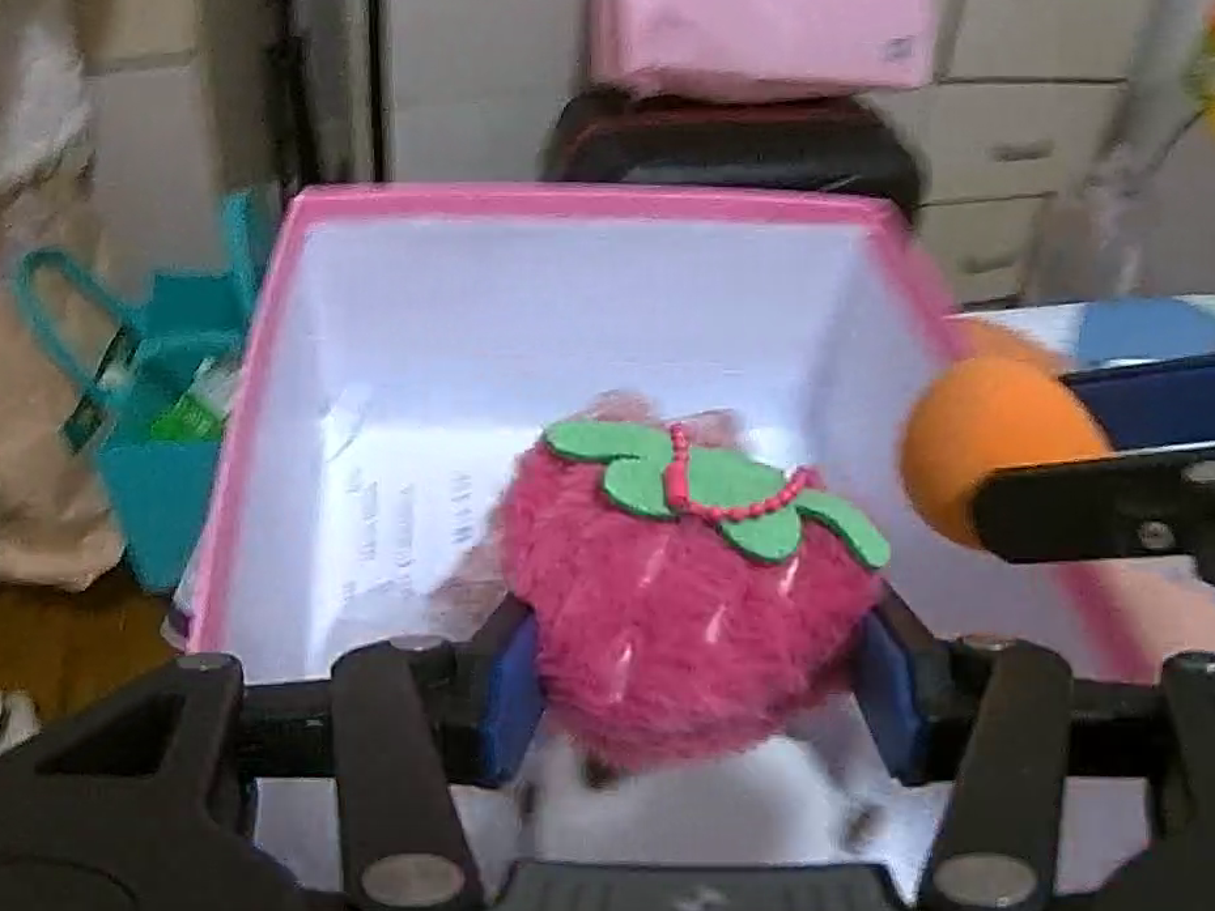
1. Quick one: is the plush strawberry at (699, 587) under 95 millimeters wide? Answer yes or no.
yes
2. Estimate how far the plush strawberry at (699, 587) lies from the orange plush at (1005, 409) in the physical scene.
79 millimeters
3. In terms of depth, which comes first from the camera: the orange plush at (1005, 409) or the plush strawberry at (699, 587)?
the plush strawberry
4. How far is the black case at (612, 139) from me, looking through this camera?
892 millimeters
